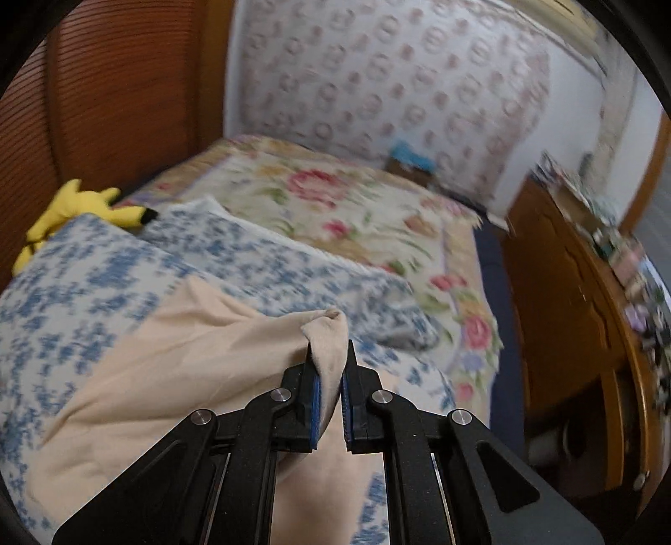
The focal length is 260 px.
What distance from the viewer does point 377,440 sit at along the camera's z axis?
6.7 cm

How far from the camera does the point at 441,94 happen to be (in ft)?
4.25

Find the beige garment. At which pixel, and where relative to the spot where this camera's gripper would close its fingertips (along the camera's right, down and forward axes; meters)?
(329, 348), offset (-0.001, -0.008, -0.027)

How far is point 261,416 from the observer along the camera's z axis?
0.07 meters

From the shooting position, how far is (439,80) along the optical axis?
4.034 ft

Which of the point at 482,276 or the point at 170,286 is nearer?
the point at 170,286

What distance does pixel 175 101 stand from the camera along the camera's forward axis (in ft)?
2.61

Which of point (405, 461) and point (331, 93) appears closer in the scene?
point (405, 461)

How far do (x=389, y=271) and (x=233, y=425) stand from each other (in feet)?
2.28

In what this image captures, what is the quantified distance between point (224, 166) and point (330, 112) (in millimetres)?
1081

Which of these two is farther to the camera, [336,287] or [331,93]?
[331,93]

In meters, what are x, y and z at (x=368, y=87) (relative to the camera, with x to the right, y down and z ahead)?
(0.277, -1.325, 1.422)

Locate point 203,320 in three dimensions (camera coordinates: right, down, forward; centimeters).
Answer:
(-11.7, 3.9, 22.0)

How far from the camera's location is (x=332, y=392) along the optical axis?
0.10 meters

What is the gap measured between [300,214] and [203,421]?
2.728ft

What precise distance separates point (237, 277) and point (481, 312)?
0.70 metres

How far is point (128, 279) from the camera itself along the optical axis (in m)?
0.25

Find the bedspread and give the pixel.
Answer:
(84, 273)

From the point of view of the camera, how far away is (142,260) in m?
0.27
